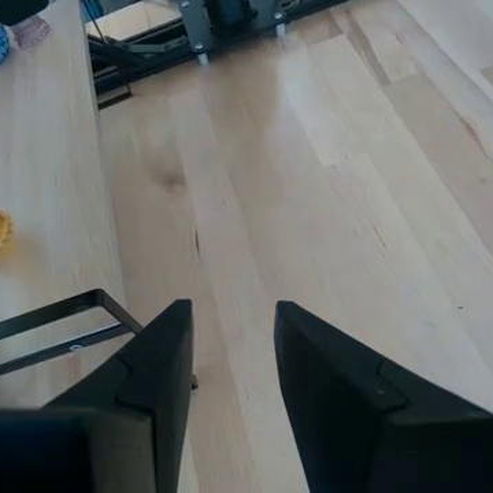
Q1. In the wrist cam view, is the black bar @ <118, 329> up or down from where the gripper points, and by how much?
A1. 8.5 cm down

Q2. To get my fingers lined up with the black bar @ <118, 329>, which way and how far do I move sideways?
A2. 5.7 cm left

